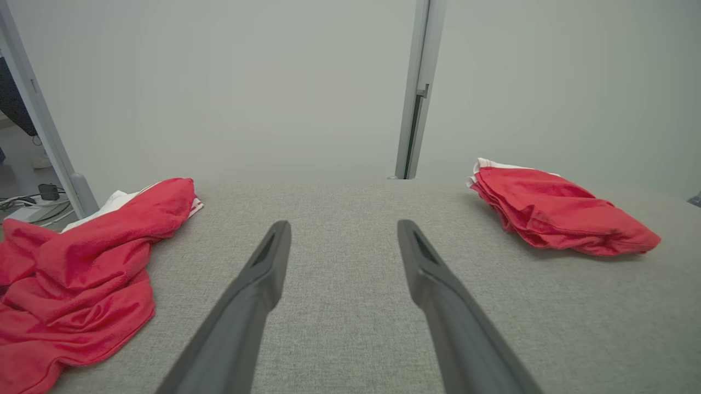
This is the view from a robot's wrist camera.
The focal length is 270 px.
depth reading for the folded garment at (x=559, y=210) ... 309 mm
depth order the crumpled garment at (x=81, y=273) vs the spot at pixel (x=510, y=201) - farther ... the spot at pixel (x=510, y=201)
depth reading for the spot at pixel (x=166, y=81) ... 664 mm
